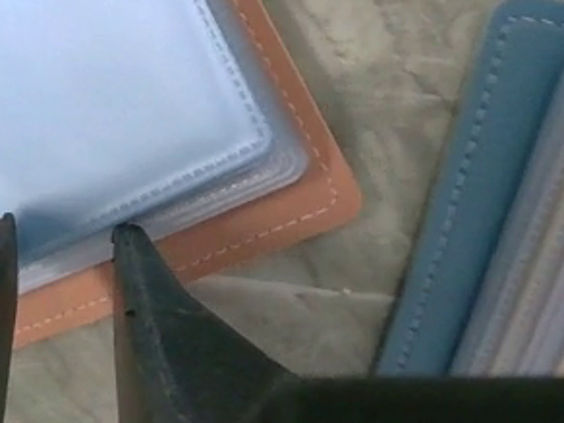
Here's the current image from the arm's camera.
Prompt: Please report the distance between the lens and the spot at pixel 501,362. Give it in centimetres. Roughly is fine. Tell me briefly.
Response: The distance between the lens and the spot at pixel 501,362 is 16 cm.

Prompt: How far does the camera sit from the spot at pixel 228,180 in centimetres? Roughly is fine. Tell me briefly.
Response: The range from the camera to the spot at pixel 228,180 is 14 cm.

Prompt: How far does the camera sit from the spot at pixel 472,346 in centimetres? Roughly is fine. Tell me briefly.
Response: The spot at pixel 472,346 has a depth from the camera of 16 cm.

